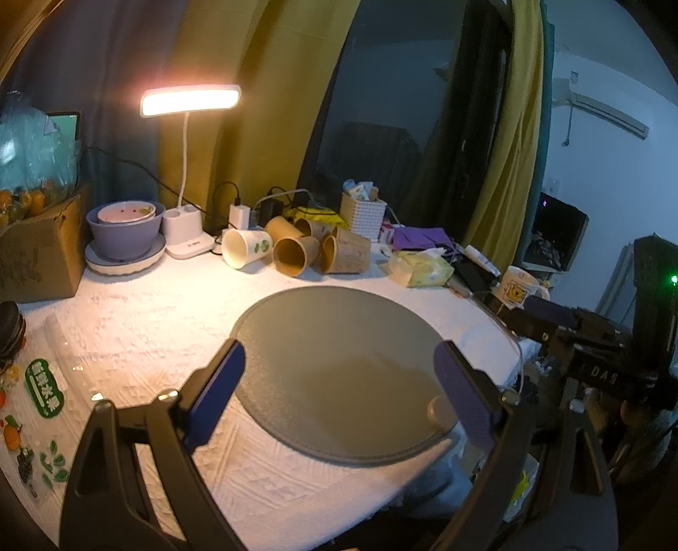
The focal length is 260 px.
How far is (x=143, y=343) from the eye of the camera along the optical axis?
0.789ft

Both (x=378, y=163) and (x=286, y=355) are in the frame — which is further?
(x=378, y=163)

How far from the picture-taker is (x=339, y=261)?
1.595ft

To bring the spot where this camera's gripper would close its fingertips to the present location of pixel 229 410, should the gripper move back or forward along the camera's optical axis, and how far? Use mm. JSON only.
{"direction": "forward", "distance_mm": 83}

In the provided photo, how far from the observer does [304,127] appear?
1.734 ft

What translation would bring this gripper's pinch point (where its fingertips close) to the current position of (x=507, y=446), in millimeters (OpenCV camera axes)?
(48, 13, -81)

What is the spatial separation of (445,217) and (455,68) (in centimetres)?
83.2

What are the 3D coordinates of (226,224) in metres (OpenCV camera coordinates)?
(-0.253, -0.115, 0.543)

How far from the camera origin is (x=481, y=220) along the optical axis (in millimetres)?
1097

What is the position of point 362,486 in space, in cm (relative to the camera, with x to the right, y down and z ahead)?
(2.2, 18.7, 17.2)

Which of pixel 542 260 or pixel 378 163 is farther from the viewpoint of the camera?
pixel 542 260

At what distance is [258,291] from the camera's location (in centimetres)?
41.0

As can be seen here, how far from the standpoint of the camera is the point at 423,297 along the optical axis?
0.504m

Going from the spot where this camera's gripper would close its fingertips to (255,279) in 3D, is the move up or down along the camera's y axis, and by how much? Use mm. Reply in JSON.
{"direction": "up", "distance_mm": 26}

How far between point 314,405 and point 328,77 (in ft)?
2.044

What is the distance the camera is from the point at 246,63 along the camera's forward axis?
1.226ft

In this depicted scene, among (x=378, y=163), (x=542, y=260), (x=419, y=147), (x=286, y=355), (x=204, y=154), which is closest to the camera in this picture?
(x=286, y=355)

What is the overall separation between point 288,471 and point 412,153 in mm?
1157

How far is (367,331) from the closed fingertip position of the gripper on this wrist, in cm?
25.2

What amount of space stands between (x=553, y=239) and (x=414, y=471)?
1.880 metres

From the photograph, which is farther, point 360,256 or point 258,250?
point 360,256

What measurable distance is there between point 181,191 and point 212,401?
48.8 centimetres

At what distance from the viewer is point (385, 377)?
29.7 cm

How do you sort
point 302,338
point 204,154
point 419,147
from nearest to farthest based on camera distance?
point 302,338
point 204,154
point 419,147

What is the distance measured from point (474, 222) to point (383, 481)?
1.206 m

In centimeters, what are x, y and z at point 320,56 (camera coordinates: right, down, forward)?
(-3.7, -47.9, 41.9)

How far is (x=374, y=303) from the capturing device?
0.446 metres
